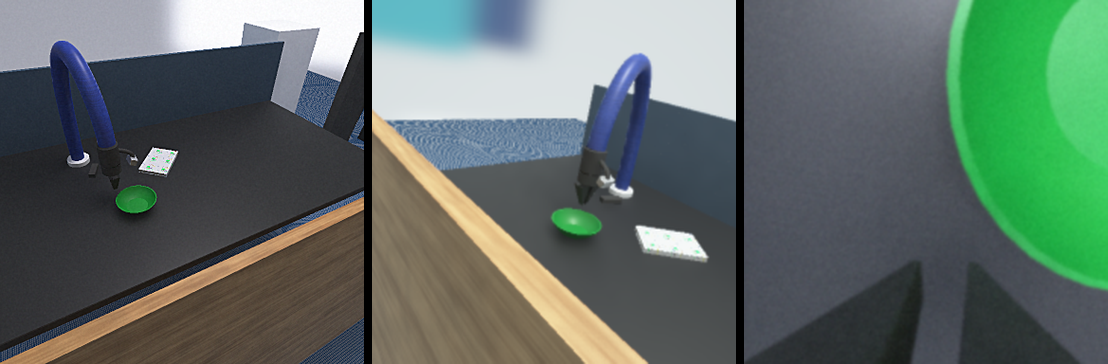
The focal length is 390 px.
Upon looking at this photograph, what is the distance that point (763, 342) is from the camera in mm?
196

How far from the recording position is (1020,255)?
0.519 feet

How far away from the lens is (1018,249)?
0.157 meters

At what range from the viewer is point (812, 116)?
0.147 m

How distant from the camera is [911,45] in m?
0.134
